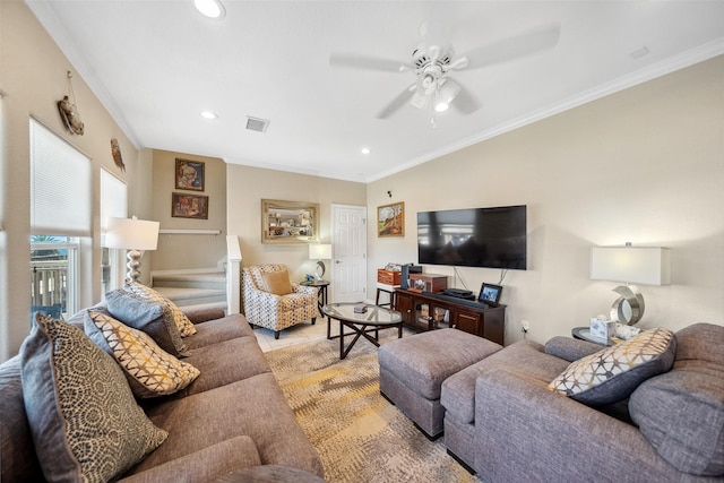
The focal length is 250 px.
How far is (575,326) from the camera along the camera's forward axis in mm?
2342

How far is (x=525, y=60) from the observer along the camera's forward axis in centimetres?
183

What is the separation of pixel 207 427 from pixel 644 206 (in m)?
3.22

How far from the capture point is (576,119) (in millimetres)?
2332

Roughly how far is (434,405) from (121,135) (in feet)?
13.3

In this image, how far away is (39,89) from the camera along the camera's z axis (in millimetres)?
1444

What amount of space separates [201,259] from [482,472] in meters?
4.80

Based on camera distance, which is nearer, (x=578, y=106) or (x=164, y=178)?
(x=578, y=106)

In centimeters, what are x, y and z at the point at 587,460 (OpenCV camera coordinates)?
(82, 80, 91)

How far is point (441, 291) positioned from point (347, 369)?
1611 mm

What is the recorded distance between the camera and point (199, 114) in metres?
2.63

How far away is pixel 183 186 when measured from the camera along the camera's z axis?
431 cm

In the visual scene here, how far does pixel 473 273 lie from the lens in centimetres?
319

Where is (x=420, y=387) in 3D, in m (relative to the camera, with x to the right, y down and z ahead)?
(0.37, 0.93, 1.60)

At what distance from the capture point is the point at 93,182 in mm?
2104

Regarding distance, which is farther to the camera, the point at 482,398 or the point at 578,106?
the point at 578,106

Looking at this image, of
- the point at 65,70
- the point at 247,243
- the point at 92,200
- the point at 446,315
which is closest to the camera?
the point at 65,70

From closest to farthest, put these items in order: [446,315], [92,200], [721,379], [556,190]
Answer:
[721,379]
[92,200]
[556,190]
[446,315]

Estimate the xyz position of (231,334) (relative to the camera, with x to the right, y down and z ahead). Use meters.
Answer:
(-1.09, 0.78, 2.09)

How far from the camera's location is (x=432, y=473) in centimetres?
137

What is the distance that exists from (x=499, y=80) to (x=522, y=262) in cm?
170

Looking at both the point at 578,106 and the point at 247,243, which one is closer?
the point at 578,106

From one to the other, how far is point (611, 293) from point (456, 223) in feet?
5.03
